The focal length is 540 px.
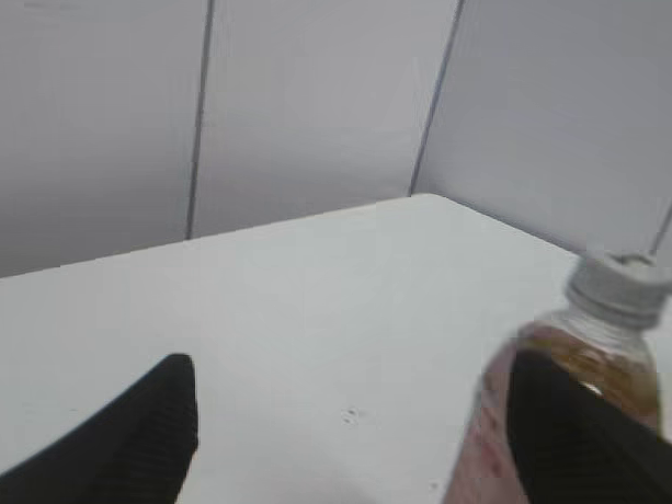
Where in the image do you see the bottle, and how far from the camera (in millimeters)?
(489,426), 187 millimeters

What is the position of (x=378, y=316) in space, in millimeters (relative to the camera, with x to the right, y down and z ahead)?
(39, 59, 499)

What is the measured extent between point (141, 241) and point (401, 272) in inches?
11.29

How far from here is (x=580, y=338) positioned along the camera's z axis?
0.18 meters

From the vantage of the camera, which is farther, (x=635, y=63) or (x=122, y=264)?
(x=635, y=63)

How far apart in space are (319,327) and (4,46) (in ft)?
1.14

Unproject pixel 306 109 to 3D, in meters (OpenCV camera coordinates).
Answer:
(-0.037, -0.177, 0.661)

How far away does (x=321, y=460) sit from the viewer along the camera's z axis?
335 mm

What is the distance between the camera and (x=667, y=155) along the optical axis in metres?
0.64

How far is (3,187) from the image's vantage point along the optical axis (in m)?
0.48

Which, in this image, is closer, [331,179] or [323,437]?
[323,437]

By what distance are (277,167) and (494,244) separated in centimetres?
30.4

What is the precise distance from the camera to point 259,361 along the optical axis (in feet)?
1.34

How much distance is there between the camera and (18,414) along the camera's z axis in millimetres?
312

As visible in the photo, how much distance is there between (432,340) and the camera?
18.82 inches

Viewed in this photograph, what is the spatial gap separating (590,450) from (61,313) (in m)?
0.41

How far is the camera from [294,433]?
351 millimetres

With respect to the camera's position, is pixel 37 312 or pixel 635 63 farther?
pixel 635 63
